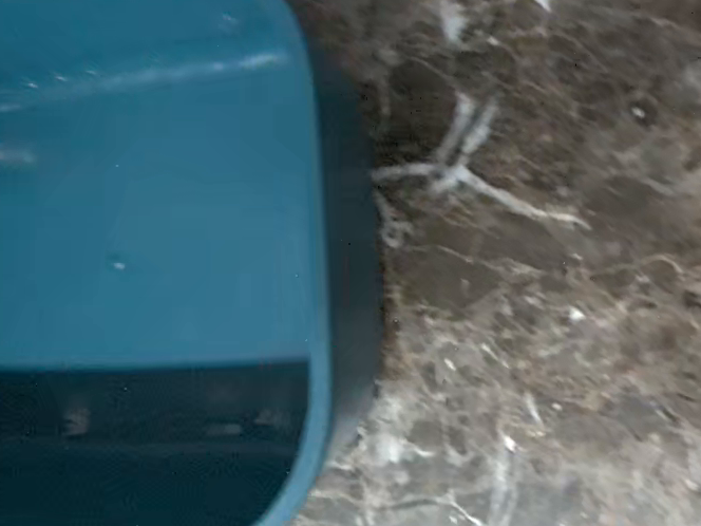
viewer distance to the point at (163, 384): 0.284 m
viewer distance to the point at (60, 133): 0.303 m
less depth (the point at (262, 173) vs the point at (346, 363)): the point at (346, 363)
range to the point at (130, 246): 0.290 m
depth of the point at (497, 79): 0.229 m
the point at (24, 163) distance from lens: 0.312 m
real distance the point at (60, 133) to the point at (130, 246): 0.056 m
the point at (163, 384) / the point at (346, 363) distance: 0.111 m
